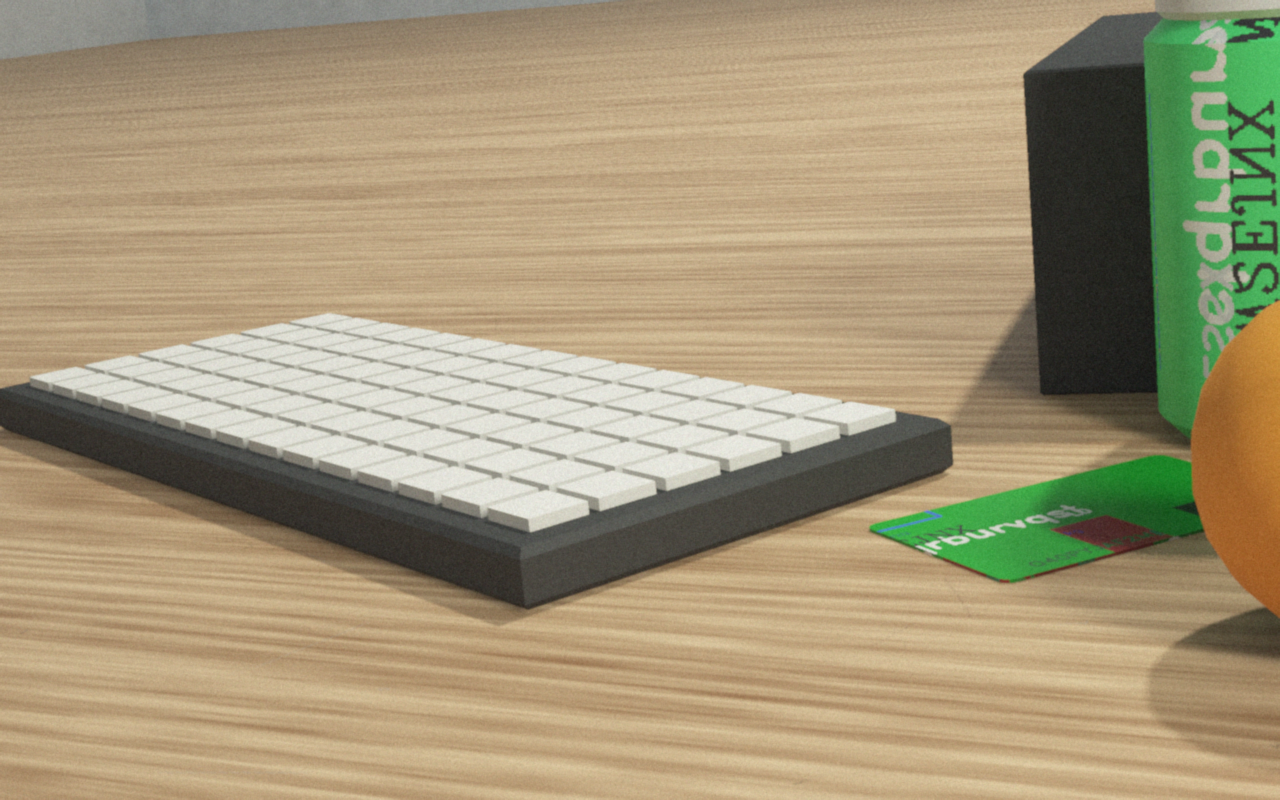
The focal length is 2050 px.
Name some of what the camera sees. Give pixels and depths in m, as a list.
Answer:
- card [1058,520]: 0.459 m

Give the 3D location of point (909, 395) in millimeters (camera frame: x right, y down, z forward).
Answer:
(78, -1, 594)

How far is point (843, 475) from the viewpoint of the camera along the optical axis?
19.12 inches

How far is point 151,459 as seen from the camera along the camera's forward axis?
573 mm

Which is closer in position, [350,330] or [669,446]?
[669,446]

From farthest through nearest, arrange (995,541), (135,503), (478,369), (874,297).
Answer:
1. (874,297)
2. (478,369)
3. (135,503)
4. (995,541)

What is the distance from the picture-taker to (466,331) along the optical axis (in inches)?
29.97

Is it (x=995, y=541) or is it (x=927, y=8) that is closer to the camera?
(x=995, y=541)

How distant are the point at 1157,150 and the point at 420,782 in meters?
0.255

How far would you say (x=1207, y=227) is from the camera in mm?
486

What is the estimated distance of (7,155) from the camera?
5.951ft

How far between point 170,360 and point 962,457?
0.277 meters

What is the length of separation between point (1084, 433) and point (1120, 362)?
44mm

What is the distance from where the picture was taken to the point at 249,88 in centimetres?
248.6

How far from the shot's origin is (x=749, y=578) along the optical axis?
0.442m

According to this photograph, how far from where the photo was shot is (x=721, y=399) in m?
0.536

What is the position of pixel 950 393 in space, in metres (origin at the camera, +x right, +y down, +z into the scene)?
(0.089, -0.002, 0.591)

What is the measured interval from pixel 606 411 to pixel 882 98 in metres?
1.044
